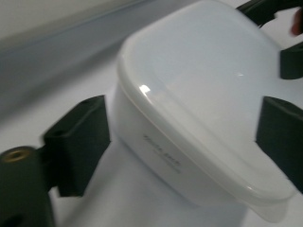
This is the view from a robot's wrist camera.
camera depth of the spot at (75, 115) = 0.088 metres.
the spot at (226, 46) camera distance = 0.135 metres.
the spot at (122, 34) or the spot at (215, 171) in front = The spot at (215, 171).
depth gap the spot at (94, 18) vs the spot at (193, 154) = 0.105 metres.
estimated depth of the spot at (94, 76) = 0.165 metres.
estimated 3D distance, the spot at (75, 115) to the spot at (215, 171) = 0.064 metres.
